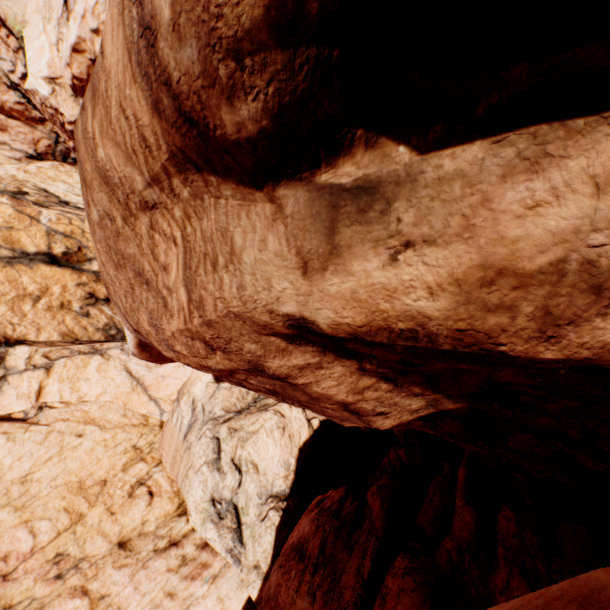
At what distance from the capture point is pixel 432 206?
2.38m

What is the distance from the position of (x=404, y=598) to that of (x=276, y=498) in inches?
287

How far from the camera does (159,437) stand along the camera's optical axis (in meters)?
17.5

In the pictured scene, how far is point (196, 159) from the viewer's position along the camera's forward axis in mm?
3309

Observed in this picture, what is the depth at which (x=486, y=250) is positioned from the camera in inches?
85.9

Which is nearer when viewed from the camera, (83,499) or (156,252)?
(156,252)

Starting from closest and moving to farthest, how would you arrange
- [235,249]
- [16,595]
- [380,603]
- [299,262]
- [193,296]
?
[299,262]
[235,249]
[193,296]
[380,603]
[16,595]

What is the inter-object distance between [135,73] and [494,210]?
368cm

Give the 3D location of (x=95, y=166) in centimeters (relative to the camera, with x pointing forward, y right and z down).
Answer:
(429, -294, -195)

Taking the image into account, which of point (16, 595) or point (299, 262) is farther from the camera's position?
point (16, 595)

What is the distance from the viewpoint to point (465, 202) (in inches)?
87.5

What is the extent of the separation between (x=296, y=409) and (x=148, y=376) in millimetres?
9827

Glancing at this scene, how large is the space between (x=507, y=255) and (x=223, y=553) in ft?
46.1

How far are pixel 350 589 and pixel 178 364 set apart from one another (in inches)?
596

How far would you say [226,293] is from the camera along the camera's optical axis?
374cm

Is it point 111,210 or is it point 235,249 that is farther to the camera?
point 111,210

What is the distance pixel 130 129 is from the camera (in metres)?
3.58

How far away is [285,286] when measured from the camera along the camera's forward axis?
329cm

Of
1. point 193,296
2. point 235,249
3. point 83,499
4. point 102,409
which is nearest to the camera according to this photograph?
point 235,249

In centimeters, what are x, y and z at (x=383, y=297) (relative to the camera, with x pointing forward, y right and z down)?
(275, 71, -6)

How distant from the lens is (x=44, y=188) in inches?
1140

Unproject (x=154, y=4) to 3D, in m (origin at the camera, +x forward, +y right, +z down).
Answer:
(2.56, -1.26, -2.53)

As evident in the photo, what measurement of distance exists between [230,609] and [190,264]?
13.4 metres
